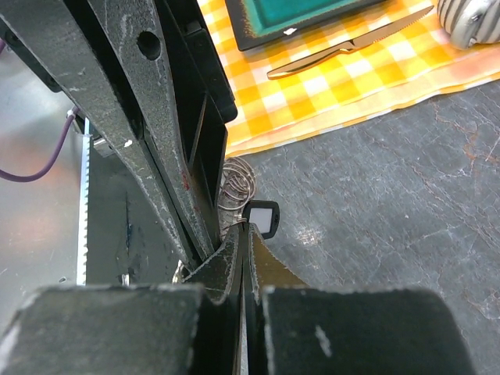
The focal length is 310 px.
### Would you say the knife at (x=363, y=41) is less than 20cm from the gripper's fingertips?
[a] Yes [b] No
[b] No

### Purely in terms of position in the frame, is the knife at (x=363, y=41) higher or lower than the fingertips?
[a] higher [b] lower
[a] higher

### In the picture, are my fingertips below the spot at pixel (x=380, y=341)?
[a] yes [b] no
[b] no

